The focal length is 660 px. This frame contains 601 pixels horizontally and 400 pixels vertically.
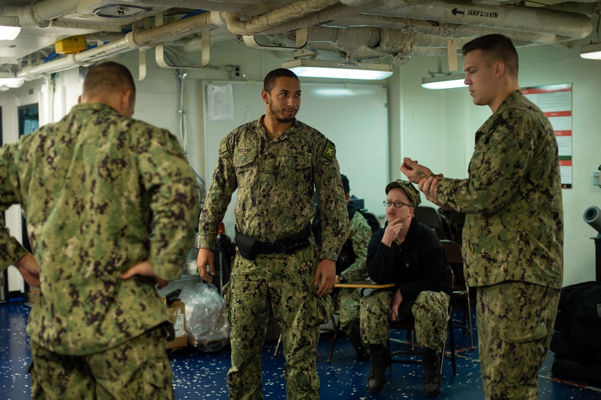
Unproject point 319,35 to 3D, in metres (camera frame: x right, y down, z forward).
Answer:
(0.13, -1.17, 4.70)

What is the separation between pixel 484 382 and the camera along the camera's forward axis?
262 centimetres

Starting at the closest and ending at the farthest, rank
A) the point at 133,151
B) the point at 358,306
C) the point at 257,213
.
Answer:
1. the point at 133,151
2. the point at 257,213
3. the point at 358,306

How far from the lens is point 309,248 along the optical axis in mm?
3348

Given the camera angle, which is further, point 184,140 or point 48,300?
point 184,140

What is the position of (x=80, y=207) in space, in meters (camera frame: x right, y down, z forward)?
(-0.69, 0.02, 2.09)

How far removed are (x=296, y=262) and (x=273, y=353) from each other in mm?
2227

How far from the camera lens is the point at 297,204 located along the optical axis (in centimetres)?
333

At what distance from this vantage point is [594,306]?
14.5ft

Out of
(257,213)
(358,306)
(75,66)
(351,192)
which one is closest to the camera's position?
(257,213)

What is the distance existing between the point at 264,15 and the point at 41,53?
379 centimetres

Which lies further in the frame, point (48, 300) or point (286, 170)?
point (286, 170)

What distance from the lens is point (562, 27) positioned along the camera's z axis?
15.5 ft

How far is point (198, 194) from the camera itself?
2.10 metres

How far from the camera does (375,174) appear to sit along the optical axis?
24.1 ft

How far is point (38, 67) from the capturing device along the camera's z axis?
6141 millimetres

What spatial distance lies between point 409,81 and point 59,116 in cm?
370

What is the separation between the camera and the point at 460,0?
405 cm

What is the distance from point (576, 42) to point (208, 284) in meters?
4.13

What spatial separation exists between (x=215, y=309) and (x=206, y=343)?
13.3 inches

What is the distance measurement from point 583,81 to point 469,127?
4.53 ft

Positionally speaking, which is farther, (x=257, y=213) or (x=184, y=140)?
(x=184, y=140)

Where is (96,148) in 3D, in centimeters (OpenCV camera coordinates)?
(-64, -16, 209)
